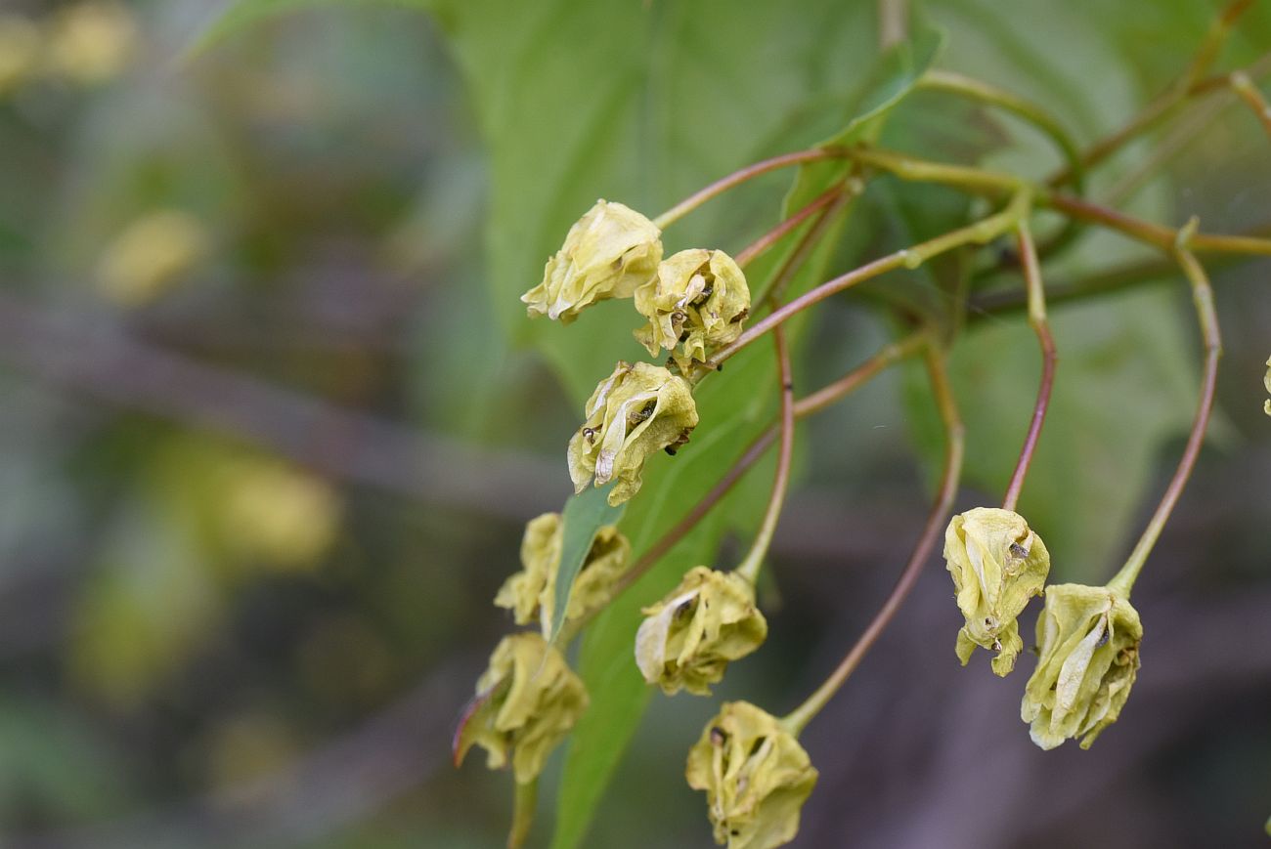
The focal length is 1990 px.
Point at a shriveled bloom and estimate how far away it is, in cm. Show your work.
Position in the image: (992, 579)
Opposite edges: (992, 507), (994, 671)
Apparent size = sqrt((994 - 992)^2 + (671 - 507)^2) = 164 px
True size: about 1.2 cm
Distance = focal length * true size / apparent size = 1990 * 1.2 / 164 = 14.6 cm
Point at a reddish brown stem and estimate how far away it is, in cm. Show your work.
Position in the image: (1045, 362)
Opposite edges: (1015, 507), (1028, 225)
Apparent size = sqrt((1028 - 1015)^2 + (507 - 225)^2) = 282 px
True size: about 2.4 cm
Distance = focal length * true size / apparent size = 1990 * 2.4 / 282 = 16.9 cm
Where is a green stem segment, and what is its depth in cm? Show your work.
Position in the image: (915, 560)
Opposite edges: (797, 735), (942, 354)
Apparent size = sqrt((942 - 797)^2 + (735 - 354)^2) = 408 px
True size: about 3.4 cm
Distance = focal length * true size / apparent size = 1990 * 3.4 / 408 = 16.6 cm
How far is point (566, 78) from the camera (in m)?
0.212
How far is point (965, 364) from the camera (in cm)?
22.5
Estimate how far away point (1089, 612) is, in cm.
15.0
